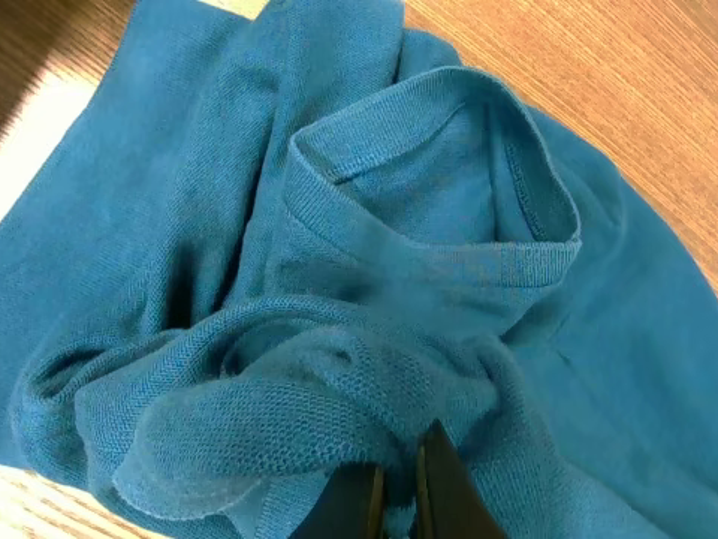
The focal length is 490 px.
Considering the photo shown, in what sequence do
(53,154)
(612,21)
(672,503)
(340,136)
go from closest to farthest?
1. (340,136)
2. (53,154)
3. (672,503)
4. (612,21)

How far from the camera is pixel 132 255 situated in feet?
0.65

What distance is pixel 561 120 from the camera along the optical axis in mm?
267

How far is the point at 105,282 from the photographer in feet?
0.64

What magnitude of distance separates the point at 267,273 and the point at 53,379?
0.08m

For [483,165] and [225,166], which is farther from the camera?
[483,165]

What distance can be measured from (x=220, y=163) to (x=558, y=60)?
201mm

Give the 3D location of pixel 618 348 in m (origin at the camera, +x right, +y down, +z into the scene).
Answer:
(0.137, 0.041, 0.243)

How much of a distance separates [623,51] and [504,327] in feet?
0.66

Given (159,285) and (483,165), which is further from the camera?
(483,165)

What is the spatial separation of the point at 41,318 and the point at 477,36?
244 millimetres

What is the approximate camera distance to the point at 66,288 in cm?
19.5

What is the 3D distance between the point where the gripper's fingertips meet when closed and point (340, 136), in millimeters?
121

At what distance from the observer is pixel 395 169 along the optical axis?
0.20 meters

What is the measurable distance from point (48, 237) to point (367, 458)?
17.8 centimetres

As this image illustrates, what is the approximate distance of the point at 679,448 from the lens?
243 millimetres

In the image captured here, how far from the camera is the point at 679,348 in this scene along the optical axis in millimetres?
242

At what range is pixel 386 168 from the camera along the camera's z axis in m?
0.20

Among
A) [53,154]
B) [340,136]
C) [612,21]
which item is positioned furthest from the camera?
[612,21]

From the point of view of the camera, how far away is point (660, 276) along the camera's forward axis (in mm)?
242

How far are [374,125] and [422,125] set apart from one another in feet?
0.07

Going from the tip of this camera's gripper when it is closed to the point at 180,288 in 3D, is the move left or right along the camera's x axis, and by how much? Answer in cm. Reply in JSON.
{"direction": "left", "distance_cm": 7.6}

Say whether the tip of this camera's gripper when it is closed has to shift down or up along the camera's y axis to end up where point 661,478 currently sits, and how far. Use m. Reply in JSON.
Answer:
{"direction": "down", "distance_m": 0.076}

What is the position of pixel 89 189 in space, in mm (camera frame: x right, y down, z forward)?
(-107, -32, 205)

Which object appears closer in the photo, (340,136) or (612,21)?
(340,136)

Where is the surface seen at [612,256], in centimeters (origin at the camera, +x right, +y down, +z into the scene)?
(13.1, -0.7, 23.8)

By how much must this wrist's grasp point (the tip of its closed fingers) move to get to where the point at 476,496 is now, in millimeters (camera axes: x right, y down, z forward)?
(7, -4, -31)
